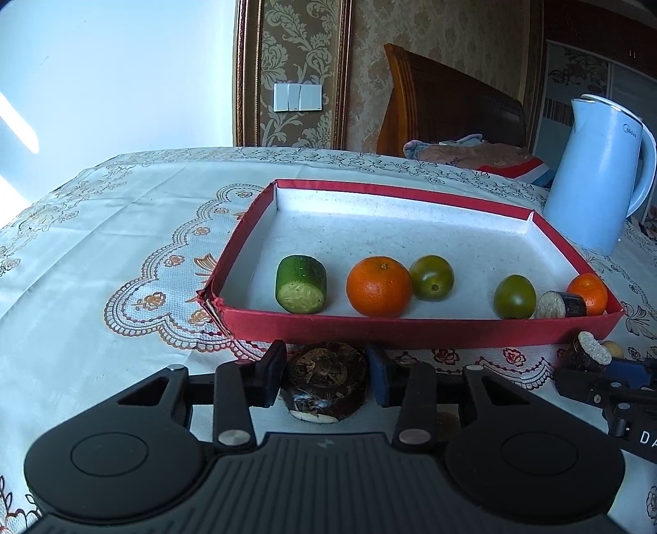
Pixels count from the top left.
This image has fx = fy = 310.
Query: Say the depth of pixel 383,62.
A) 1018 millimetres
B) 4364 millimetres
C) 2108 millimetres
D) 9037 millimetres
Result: A)
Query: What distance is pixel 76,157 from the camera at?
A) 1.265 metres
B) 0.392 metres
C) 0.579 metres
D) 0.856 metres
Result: C)
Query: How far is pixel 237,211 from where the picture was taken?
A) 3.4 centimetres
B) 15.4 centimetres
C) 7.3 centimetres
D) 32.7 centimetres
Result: D)
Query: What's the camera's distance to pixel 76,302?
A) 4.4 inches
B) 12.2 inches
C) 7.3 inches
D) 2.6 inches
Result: C)
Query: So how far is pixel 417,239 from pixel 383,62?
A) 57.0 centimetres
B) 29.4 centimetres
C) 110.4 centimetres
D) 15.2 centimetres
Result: C)
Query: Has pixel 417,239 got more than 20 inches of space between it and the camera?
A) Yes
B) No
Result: B)
